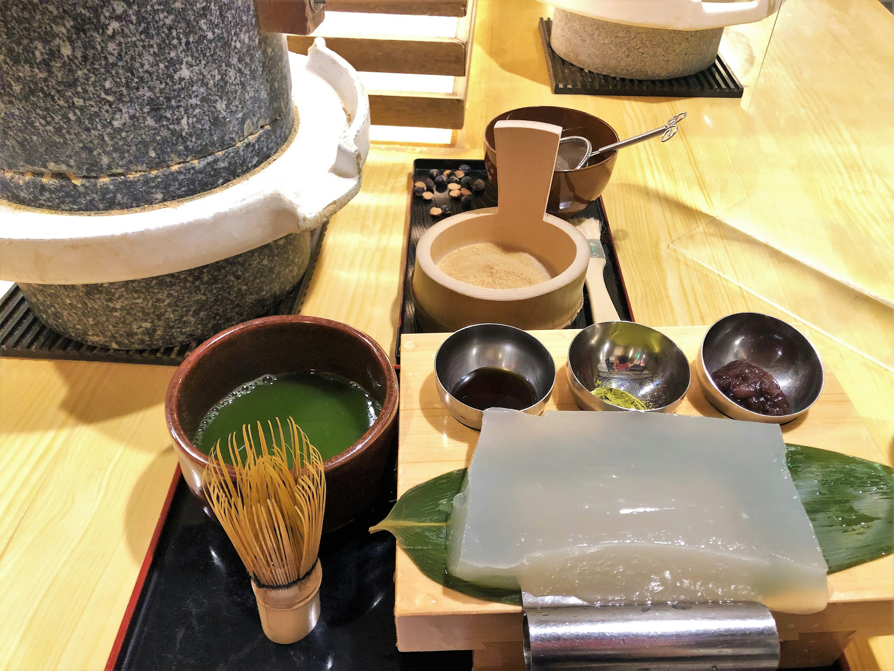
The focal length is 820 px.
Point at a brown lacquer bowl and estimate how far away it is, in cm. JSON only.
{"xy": [288, 358], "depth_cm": 48.1}
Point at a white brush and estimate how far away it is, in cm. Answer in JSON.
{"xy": [596, 271], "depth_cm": 58.0}
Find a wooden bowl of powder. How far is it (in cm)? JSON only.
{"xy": [504, 248], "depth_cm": 58.1}
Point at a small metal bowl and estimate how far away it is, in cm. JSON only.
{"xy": [764, 354], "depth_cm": 48.4}
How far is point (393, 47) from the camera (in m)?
0.704
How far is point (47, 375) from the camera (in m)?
0.532
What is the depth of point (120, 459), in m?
0.490
